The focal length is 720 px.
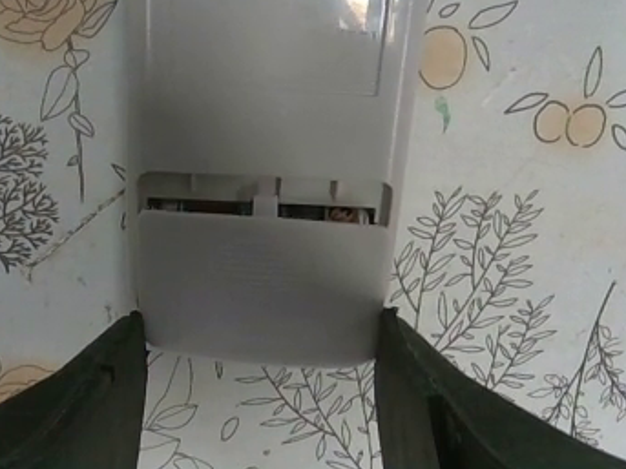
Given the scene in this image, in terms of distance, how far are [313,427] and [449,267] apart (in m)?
0.05

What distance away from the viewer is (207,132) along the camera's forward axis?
130 mm

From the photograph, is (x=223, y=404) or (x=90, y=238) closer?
(x=90, y=238)

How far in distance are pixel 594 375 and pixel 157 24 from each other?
136 mm

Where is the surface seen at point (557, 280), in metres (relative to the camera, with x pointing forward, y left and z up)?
(0.173, -0.058, -0.011)

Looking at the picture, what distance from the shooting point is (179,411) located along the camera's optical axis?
0.567ft

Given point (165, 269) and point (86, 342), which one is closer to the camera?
point (165, 269)

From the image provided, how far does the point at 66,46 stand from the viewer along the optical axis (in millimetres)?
138

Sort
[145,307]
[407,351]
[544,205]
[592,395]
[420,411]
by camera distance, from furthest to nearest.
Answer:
1. [592,395]
2. [544,205]
3. [145,307]
4. [407,351]
5. [420,411]

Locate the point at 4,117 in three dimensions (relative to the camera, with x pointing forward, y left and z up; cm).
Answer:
(14.1, 6.3, 2.4)

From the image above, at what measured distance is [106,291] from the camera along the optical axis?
0.16 metres

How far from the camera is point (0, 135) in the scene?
0.468 feet

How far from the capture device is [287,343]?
145 millimetres

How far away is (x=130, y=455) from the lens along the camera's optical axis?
0.12 metres

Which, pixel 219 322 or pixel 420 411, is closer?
pixel 420 411

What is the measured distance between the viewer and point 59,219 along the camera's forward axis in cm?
15.1

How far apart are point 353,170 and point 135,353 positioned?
0.170ft

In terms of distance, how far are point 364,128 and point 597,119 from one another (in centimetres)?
5.9

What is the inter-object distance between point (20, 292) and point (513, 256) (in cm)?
11.2

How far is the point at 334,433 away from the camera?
0.594 ft

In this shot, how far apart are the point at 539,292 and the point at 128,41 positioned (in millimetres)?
110

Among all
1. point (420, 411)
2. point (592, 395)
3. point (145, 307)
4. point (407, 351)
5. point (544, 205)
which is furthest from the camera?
point (592, 395)

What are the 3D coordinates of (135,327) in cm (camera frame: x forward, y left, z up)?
(13.4, 3.4, -1.8)
